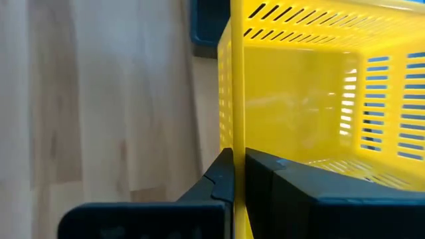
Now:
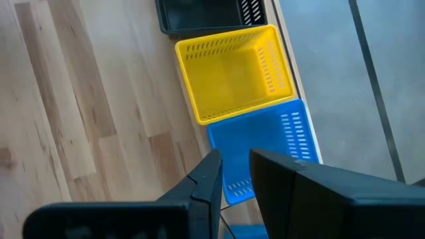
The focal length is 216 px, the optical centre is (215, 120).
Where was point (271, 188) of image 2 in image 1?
on the gripper
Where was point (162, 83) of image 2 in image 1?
[167, 115]
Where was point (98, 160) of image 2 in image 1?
[40, 222]
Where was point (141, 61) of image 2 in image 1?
[145, 78]
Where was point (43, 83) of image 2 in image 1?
out of view
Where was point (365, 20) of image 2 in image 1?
hidden
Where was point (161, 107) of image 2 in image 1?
[159, 148]
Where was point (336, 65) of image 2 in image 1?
hidden
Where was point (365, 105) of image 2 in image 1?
hidden
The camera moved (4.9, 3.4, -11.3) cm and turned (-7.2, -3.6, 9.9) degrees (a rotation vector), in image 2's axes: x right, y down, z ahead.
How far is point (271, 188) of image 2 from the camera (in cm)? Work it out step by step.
In image 1: it moves with the camera, so can't triangulate
Depth ≈ 7.7 cm
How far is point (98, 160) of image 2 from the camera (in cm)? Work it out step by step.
In image 1: (40, 222)
Lens distortion: small
Corrected for the turn = (40, 222) rotated by (7.2, 3.6, -9.9) degrees = (86, 211)
Shift in y = 211 - 160 = 51 px
Pixels from centre = 211 - 120 = 91 px
Depth = (focal length × move down - pixels from centre × move ahead) / shift = (216 × 3.4 - 91 × (-11.3)) / 51 = (734.4 - (-1028.3)) / 51 = 1762.7 / 51 = 34.6 cm
